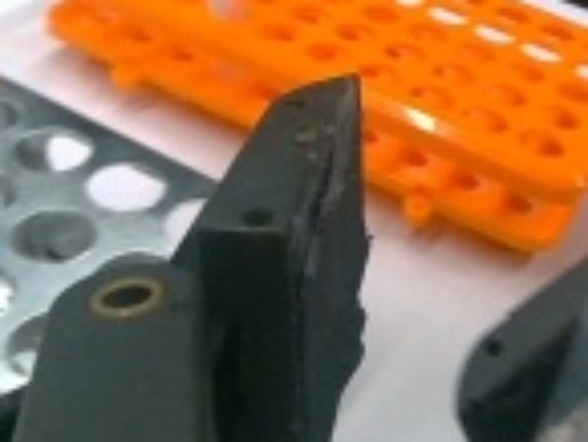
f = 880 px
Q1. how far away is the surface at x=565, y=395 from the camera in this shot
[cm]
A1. approx. 13.0 centimetres

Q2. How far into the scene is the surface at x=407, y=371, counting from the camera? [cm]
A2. approx. 29.0 centimetres

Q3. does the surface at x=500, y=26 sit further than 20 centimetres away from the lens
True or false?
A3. true

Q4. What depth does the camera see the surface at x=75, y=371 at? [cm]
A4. approx. 6.6 centimetres

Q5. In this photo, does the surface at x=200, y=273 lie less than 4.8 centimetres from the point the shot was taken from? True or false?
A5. false

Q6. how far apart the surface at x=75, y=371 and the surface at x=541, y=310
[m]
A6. approx. 0.088 metres

